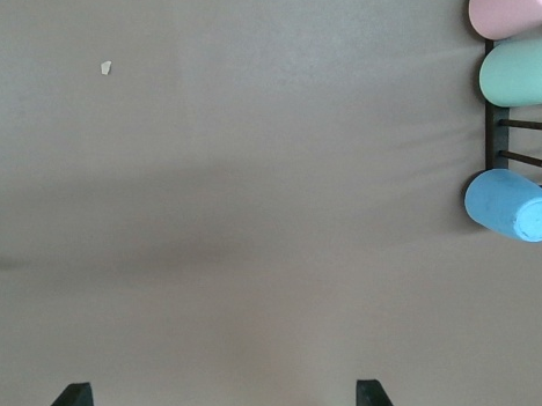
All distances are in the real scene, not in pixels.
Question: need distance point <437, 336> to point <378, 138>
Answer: 31.5 centimeters

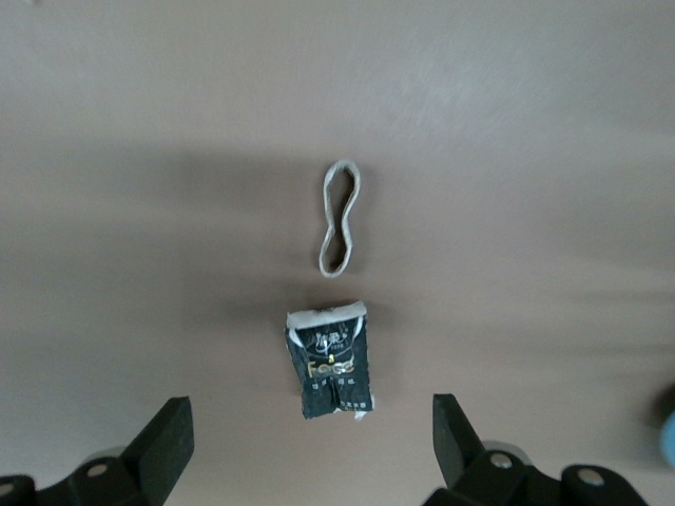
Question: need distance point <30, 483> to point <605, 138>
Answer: 30.8 centimeters

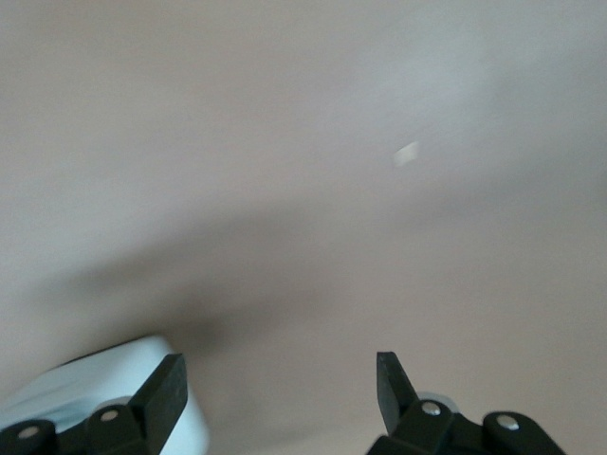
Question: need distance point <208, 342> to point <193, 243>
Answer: 10.6 centimeters

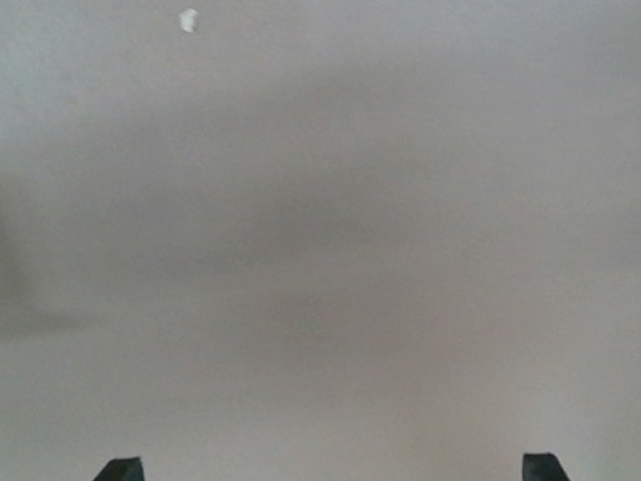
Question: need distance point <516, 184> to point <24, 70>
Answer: 43.0 centimeters

